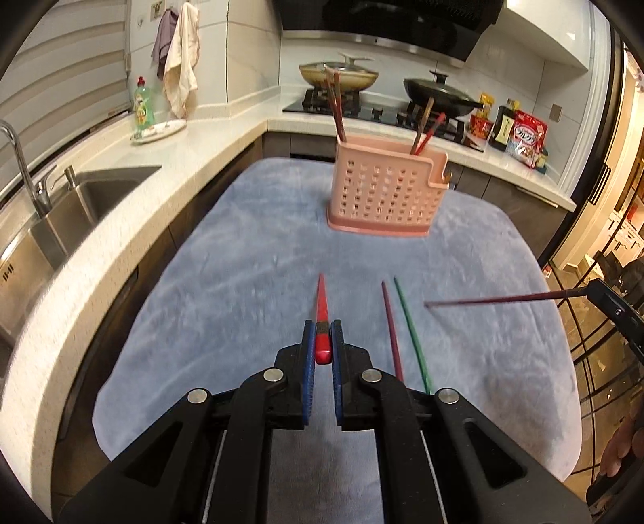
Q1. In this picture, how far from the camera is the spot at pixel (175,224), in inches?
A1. Its depth is about 15.6in.

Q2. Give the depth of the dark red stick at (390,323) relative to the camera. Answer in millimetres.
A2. Somewhere near 293mm.

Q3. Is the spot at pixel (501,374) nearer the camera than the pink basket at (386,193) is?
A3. yes

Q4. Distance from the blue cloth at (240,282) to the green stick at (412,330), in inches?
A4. Best guess: 8.9in.

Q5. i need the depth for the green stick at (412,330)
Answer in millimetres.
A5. I'd estimate 286mm.

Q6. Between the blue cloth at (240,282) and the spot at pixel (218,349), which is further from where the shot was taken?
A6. The blue cloth at (240,282) is the farther one.

